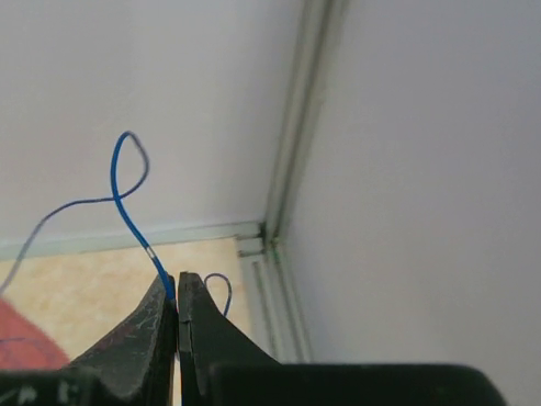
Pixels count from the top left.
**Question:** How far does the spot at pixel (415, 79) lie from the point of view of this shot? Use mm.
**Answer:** About 365 mm.

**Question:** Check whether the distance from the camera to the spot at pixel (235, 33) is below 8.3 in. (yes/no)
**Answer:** no

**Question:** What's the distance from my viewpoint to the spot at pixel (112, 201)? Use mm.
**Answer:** Looks like 653 mm.

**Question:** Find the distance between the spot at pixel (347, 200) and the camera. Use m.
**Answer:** Close to 0.503 m.

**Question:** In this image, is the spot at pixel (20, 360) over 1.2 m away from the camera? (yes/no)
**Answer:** no

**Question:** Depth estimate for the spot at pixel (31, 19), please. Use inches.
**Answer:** About 16.6 in.

